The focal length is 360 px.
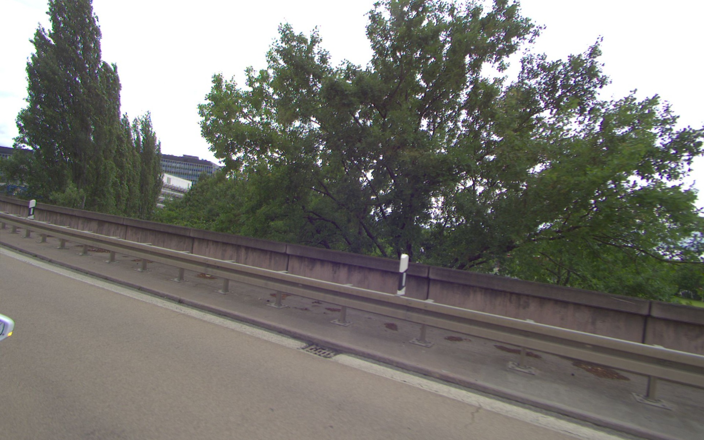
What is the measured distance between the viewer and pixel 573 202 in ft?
18.8

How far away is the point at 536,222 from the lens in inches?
238

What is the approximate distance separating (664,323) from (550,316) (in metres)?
1.34

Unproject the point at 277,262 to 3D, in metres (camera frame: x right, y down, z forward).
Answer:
(-1.64, 0.67, 7.72)

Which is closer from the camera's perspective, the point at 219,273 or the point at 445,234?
the point at 219,273

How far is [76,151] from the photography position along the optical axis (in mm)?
24621

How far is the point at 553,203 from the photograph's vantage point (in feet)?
19.9

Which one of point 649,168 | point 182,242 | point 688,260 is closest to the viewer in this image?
point 688,260

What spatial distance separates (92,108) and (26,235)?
52.0 ft

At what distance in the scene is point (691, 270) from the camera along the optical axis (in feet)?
19.2

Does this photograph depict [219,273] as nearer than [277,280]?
No

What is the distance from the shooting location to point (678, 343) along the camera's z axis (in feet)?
15.6

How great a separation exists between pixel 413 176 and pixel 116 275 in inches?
254

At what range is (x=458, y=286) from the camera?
19.7 feet

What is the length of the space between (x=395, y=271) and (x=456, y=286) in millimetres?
1072

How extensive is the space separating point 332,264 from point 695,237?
6087 mm

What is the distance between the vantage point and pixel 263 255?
792 cm

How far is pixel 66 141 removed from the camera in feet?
74.6

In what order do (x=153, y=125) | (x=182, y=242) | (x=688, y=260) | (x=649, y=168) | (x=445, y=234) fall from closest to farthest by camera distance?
(x=688, y=260) → (x=649, y=168) → (x=182, y=242) → (x=445, y=234) → (x=153, y=125)

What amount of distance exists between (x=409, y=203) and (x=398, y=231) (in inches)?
76.4

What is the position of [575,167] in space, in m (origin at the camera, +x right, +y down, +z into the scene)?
(3.79, -1.02, 6.19)

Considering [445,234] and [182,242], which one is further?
[445,234]

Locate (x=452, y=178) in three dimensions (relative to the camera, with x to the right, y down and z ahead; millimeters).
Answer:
(1922, -972, 7036)
